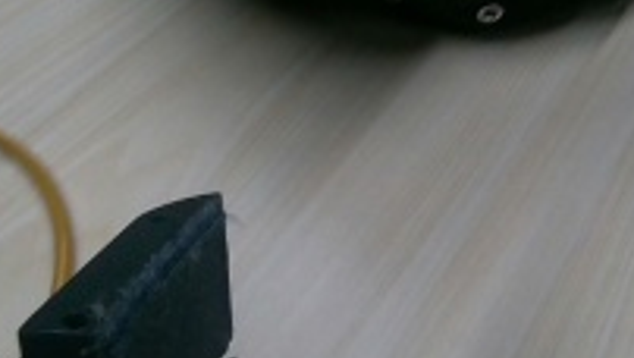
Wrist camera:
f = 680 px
Q: What's the distance from my viewpoint to the metal eyelet @ (x=491, y=14)?
A: 0.245 m.
Q: depth from camera for point (x=563, y=86)
A: Approximately 0.250 m.
Q: Which is farther from the spot the photo was taken from, point (x=120, y=309) or point (x=613, y=23)?
A: Point (x=613, y=23) is farther.
Q: When you look at this picture and think about how far things are from the camera, which would you say is nearer, point (x=619, y=54) or point (x=262, y=240)?
A: The nearer one is point (x=262, y=240).
Q: Work out how far point (x=356, y=277) is from the camera's viewpoint.
A: Estimated at 0.211 m.
